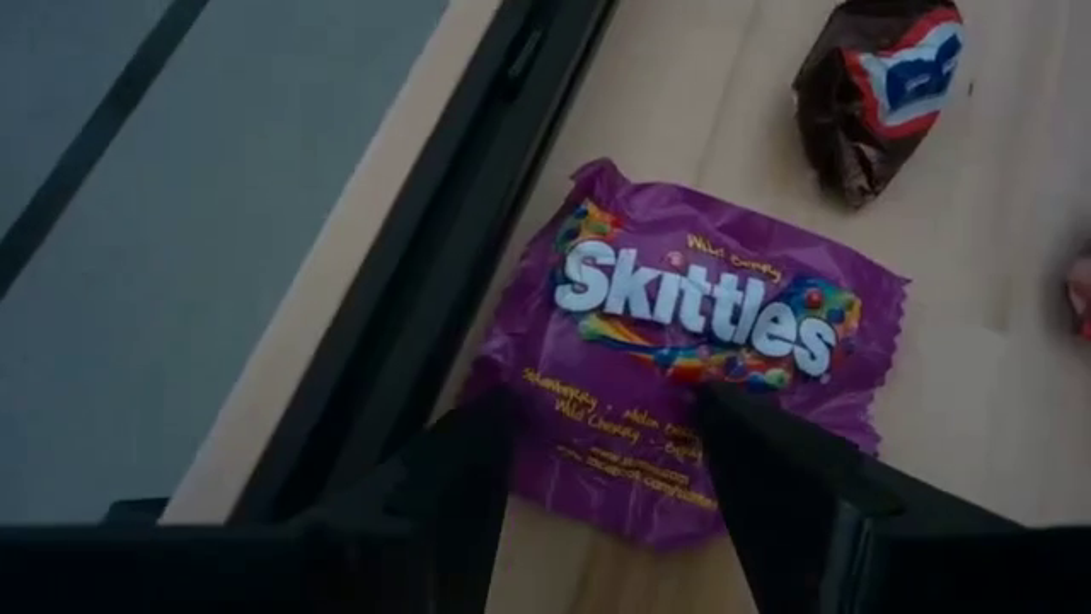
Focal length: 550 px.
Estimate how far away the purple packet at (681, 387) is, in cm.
11.0
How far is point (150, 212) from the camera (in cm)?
89.9
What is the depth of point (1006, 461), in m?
0.109
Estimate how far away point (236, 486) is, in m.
0.107
